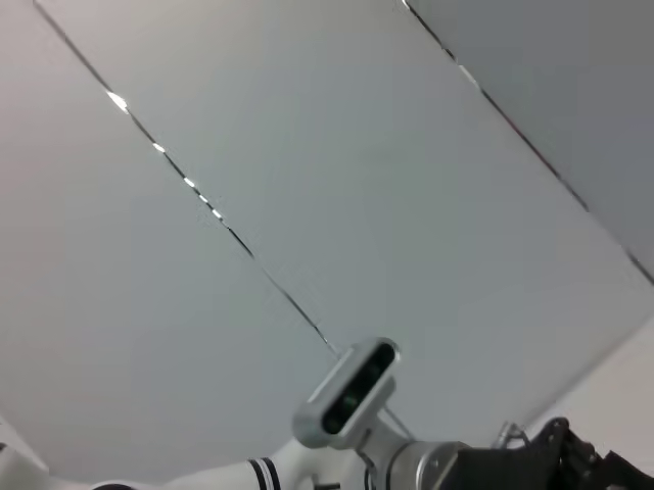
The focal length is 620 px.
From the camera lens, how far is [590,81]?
72.6cm

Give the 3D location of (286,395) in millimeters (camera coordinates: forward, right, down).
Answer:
(847, -65, 204)

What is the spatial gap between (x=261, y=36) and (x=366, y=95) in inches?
6.64

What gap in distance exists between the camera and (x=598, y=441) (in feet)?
2.314

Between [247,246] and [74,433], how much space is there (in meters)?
0.339

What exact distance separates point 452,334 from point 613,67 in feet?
1.286

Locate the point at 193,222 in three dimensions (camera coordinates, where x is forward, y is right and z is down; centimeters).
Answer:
(85.4, -19.4, -3.4)

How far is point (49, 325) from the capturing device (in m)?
0.839

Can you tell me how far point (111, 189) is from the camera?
84.6 cm

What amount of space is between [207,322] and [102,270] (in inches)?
6.22

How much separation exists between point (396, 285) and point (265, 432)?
27.0cm

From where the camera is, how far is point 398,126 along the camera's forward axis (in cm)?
88.1

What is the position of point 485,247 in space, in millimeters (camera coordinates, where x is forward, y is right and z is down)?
(874, 214, 2)

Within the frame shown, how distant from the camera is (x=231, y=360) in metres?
0.847

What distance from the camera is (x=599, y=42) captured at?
0.676 meters

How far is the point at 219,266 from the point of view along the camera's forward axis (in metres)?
0.853

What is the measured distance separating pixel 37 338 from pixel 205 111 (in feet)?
1.251

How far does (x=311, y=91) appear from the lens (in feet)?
2.875
